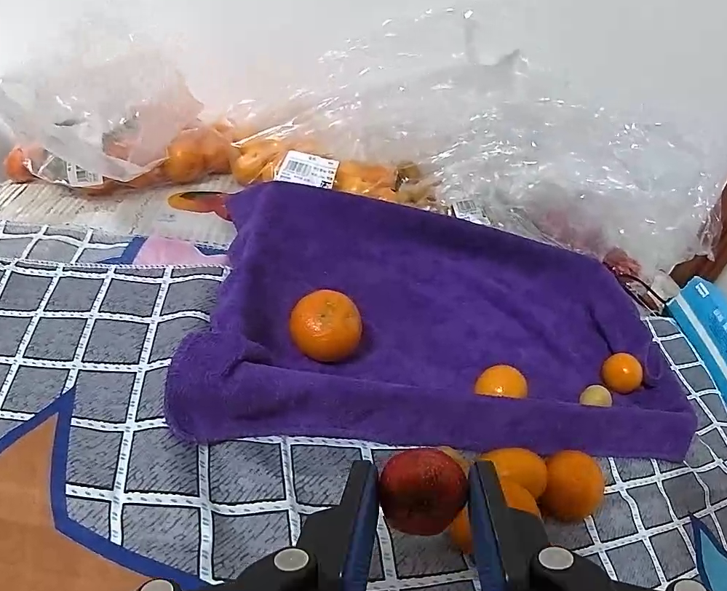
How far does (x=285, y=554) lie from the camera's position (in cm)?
7.4

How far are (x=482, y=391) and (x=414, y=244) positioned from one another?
0.559 feet

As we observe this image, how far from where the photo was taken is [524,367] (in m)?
0.302

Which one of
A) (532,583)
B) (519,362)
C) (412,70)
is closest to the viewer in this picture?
(532,583)

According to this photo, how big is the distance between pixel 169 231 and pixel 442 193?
0.801 ft

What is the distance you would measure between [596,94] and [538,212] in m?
0.218

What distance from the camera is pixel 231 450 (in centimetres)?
20.0

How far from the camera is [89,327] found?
23.4 cm

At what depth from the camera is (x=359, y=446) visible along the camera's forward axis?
22.2cm

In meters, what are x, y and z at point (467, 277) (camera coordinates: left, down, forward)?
(-0.087, -0.016, 0.371)

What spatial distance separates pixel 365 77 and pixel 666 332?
0.404 meters

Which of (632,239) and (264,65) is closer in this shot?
(264,65)

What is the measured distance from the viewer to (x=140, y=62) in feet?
0.887

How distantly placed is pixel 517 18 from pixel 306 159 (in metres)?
0.288

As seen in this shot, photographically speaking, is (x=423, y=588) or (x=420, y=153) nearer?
(x=423, y=588)

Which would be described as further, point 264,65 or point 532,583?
point 264,65

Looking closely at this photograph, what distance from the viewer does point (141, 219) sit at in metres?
0.331

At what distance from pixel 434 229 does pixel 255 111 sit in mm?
211

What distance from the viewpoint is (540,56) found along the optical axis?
0.443 metres

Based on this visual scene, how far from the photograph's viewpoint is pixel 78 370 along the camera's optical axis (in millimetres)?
211

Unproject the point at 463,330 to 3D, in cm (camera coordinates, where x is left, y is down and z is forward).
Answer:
(-7.2, 2.5, 31.8)

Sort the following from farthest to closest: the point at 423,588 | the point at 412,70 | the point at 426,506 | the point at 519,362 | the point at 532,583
the point at 412,70, the point at 519,362, the point at 423,588, the point at 426,506, the point at 532,583

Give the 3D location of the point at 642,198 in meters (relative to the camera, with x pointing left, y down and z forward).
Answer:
(-0.270, -0.107, 0.376)
